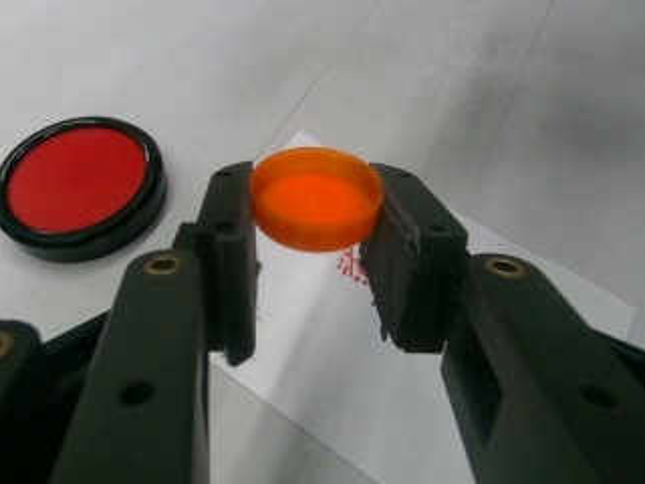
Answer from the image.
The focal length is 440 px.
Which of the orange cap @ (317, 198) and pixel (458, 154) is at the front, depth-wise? The orange cap @ (317, 198) is nearer.
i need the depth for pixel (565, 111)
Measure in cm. The camera is 22.7 centimetres from pixel (565, 111).
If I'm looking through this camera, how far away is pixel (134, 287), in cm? Around 6.5 centimetres.
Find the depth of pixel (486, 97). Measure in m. Depth: 0.229 metres.
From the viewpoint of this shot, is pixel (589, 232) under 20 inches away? yes
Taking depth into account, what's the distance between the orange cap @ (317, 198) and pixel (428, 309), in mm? 29 millimetres
